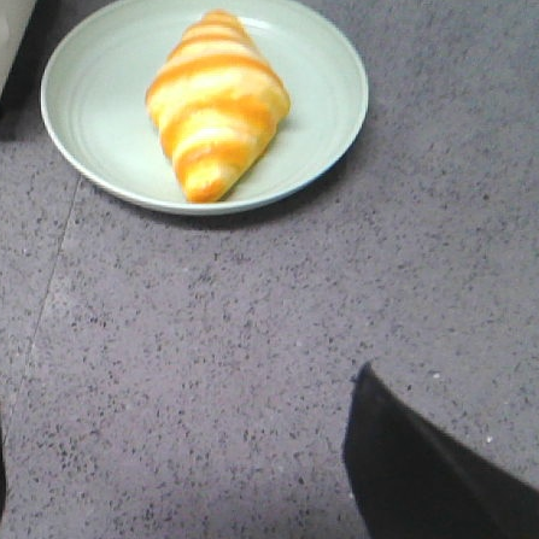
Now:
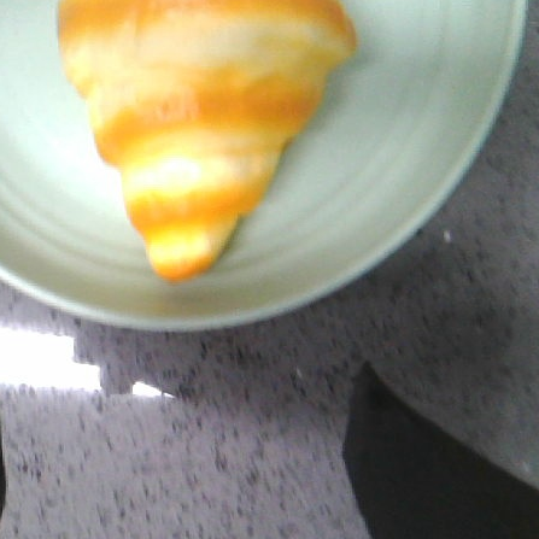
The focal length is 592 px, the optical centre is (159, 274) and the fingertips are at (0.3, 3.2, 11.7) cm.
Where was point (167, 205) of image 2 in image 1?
[199, 151]
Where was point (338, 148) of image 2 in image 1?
[287, 164]
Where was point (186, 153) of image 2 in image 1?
[209, 126]
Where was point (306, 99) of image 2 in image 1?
[268, 117]
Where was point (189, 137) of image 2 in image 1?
[211, 119]
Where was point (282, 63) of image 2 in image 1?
[256, 90]
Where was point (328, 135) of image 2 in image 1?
[282, 157]
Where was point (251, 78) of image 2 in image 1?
[241, 94]
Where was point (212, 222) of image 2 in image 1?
[222, 161]
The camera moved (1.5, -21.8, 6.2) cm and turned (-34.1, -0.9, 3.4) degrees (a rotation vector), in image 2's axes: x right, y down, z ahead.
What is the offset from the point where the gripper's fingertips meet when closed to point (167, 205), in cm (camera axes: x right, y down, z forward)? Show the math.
Match in image 1: (199, 151)
Lens distortion: small
Corrected for the turn = (199, 151) rotated by (34.1, 0.9, -3.4) degrees = (203, -340)
Parallax in y = -340 - 205 = -545 px
Pixels from centre = -340 - 274 = -614 px
Depth = (focal length · move down - pixels from centre · move ahead) / parallax = (592 · (-21.8) - (-614) · 6.2) / (-545) = (-12905.6 - (-3806.8)) / (-545) = -9098.8 / (-545) = 16.7 cm
Right of the camera = (x - centre x) · depth / focal length = (167 - 159) · 16.7 / 592 = 0.2 cm
Down from the camera = (y - centre y) · depth / focal length = (205 - 274) · 16.7 / 592 = -1.9 cm
Offset = (right, down, depth) - fingertips = (0.2, -1.9, 16.7) - (0.3, 3.2, 11.7) = (-0.1, -5.1, 5.0) cm
Between the fingers? no
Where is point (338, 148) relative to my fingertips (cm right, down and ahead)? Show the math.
Match in image 1: (287, 164)
Lens distortion: small
Corrected for the turn = (287, 164) rotated by (34.1, 0.9, -3.4) degrees = (326, -325)
Parallax in y = -325 - 148 = -473 px
Pixels from centre = -325 - 274 = -599 px
Depth = (focal length · move down - pixels from centre · move ahead) / parallax = (592 · (-21.8) - (-599) · 6.2) / (-473) = (-12905.6 - (-3713.8)) / (-473) = -9191.8 / (-473) = 19.4 cm
Right of the camera = (x - centre x) · depth / focal length = (338 - 159) · 19.4 / 592 = 5.9 cm
Down from the camera = (y - centre y) · depth / focal length = (148 - 274) · 19.4 / 592 = -4.1 cm
Offset = (right, down, depth) - fingertips = (5.9, -4.1, 19.4) - (0.3, 3.2, 11.7) = (5.6, -7.3, 7.7) cm
Between the fingers? no
